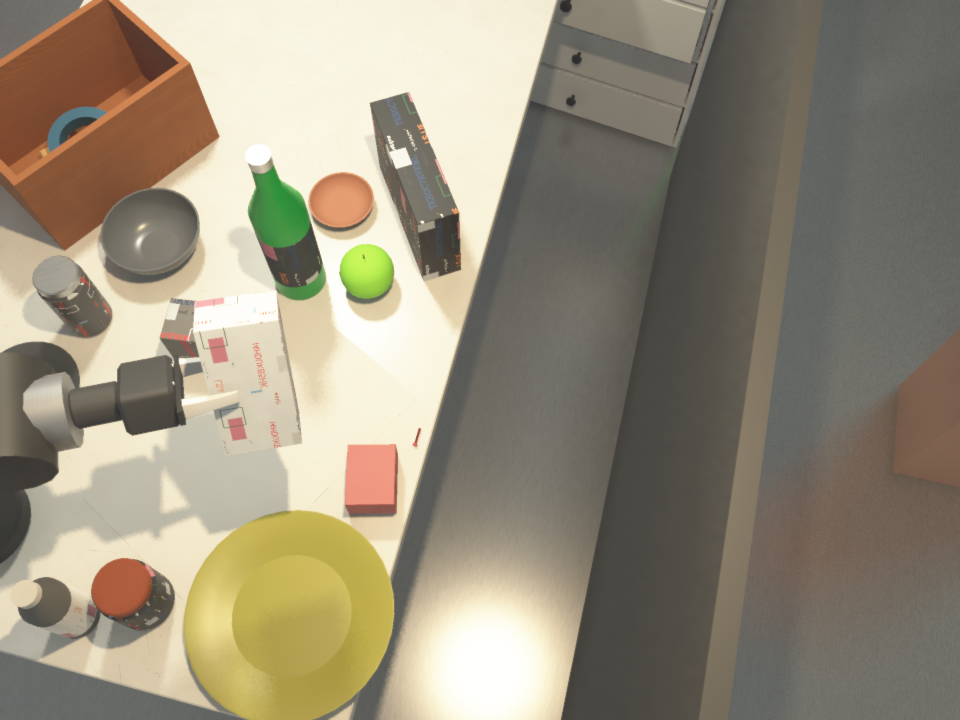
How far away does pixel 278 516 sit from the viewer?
1.23 m

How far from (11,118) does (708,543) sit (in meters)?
1.22

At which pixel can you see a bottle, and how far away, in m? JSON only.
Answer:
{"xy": [55, 607], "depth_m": 1.086}

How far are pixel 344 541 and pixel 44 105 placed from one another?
0.84 metres

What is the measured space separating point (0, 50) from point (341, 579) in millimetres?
2345

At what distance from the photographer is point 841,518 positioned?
221.1 cm

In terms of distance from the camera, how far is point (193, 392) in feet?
4.35

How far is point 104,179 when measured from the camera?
4.542 feet

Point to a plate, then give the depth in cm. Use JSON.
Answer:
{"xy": [289, 616], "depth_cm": 119.5}

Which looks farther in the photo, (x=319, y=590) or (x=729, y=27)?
(x=729, y=27)

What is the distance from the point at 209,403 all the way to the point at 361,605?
0.37m

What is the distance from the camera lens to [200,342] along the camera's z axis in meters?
0.95

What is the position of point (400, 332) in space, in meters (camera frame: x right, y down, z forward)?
(-0.116, -0.040, 1.367)

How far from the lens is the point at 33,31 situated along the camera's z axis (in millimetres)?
2823

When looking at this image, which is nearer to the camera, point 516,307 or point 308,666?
point 308,666

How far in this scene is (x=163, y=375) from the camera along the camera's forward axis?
983 mm

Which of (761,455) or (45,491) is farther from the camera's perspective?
(45,491)

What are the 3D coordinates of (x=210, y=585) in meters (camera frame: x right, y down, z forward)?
(-0.345, 0.289, 1.201)

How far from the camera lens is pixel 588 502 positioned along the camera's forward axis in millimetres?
2225
